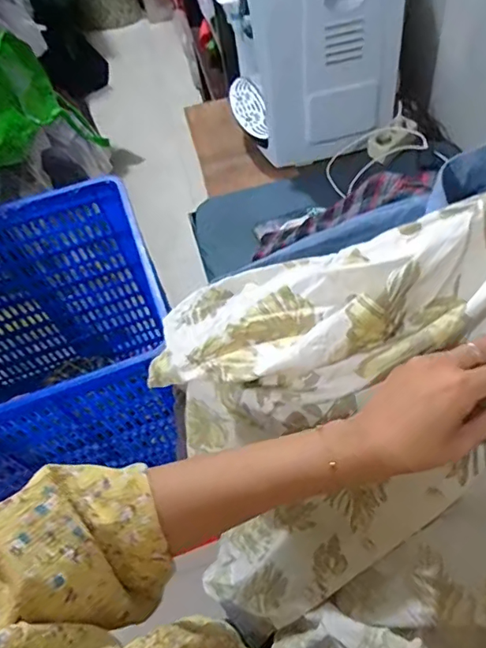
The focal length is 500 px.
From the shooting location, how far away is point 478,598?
34.1 centimetres

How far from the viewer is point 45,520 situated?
301 mm

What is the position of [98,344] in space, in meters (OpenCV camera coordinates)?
(-0.344, 0.057, 1.255)

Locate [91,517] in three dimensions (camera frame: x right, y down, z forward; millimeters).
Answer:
(-97, 128, 324)

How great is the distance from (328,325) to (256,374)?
0.262 ft

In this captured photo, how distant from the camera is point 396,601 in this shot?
1.292 ft

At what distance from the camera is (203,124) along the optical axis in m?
1.357

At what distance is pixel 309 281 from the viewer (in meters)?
0.447

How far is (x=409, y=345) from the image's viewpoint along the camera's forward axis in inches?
13.92

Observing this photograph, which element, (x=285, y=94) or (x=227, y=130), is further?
(x=227, y=130)

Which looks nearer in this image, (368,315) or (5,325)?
(368,315)

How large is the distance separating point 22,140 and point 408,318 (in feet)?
3.818

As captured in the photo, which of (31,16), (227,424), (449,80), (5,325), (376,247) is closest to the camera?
(376,247)

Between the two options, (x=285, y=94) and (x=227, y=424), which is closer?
(x=227, y=424)

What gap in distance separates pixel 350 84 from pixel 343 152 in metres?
0.145

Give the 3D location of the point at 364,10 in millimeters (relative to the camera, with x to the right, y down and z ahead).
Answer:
(228, -563, 950)

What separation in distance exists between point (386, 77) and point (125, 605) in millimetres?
1069

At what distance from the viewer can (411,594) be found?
15.07 inches

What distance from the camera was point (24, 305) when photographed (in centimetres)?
112.9

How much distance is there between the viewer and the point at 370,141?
3.714ft

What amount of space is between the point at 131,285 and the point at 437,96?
79.6cm

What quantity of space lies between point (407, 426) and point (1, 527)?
25.1 centimetres

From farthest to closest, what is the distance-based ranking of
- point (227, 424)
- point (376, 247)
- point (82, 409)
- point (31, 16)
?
point (31, 16)
point (82, 409)
point (227, 424)
point (376, 247)
